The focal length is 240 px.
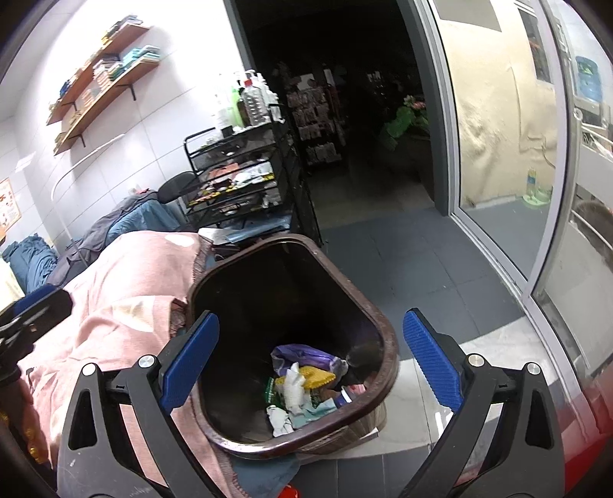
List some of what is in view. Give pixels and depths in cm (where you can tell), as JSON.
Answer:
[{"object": "black wire cart", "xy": [238, 184]}, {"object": "glass sliding door", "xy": [510, 153]}, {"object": "dark brown trash bin", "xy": [387, 345], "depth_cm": 19.2}, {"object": "dark doorway", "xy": [345, 115], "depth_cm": 295.0}, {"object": "pink dotted blanket", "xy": [127, 291], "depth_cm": 26.1}, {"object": "purple bag", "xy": [304, 356], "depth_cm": 44.6}]

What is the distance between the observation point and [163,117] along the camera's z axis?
1047 millimetres

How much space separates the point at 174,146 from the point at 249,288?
4.163 feet

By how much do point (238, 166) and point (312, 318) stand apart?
0.54 meters

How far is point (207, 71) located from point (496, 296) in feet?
6.09

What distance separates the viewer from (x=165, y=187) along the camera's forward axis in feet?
3.97

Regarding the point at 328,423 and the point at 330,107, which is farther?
the point at 330,107

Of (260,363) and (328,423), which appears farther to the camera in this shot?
(260,363)

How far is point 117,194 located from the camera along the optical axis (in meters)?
1.34

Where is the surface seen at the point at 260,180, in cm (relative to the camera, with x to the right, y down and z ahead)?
(-14.8, -20.7, 65.9)

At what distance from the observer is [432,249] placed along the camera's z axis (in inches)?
48.49

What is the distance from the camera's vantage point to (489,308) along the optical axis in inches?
32.37

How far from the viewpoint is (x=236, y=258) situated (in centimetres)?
37.5

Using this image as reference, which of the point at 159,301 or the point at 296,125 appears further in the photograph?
the point at 296,125

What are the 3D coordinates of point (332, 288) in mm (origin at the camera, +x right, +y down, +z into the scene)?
(27, 47, 298)

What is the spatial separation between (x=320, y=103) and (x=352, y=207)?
191.0 centimetres

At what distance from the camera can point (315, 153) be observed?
10.051 ft

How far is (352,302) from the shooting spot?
0.25 m
